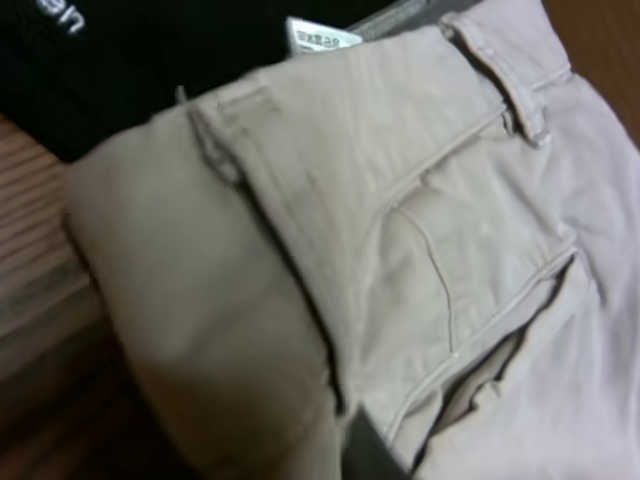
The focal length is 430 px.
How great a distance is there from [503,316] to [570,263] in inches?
1.49

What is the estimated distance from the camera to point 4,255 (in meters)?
0.12

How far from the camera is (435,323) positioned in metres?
0.14

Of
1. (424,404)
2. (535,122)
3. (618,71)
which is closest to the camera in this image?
(424,404)

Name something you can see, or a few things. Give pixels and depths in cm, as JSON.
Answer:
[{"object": "pale beige shorts", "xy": [411, 200], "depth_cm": 14.6}]

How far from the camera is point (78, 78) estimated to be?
0.13 meters

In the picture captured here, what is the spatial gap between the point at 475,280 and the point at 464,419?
0.154 feet

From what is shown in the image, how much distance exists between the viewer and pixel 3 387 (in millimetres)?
111

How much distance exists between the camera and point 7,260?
120 millimetres

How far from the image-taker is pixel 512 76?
0.17 metres

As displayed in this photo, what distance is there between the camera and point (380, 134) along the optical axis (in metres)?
0.15

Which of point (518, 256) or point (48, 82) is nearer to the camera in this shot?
point (48, 82)

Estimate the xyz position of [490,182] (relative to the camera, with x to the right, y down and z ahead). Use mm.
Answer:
(61, -21, 158)

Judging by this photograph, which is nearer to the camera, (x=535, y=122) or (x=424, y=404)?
(x=424, y=404)

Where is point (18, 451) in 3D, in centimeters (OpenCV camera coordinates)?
(-8.0, 5.6, 10.9)

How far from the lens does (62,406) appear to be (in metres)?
0.12

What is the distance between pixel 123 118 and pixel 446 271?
0.12 metres

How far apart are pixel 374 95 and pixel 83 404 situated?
0.13 metres
